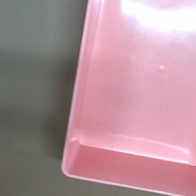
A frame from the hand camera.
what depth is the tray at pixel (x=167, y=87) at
About 47.7 centimetres

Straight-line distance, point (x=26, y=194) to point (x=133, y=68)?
About 29.5 centimetres

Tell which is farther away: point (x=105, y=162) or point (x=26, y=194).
Point (x=26, y=194)

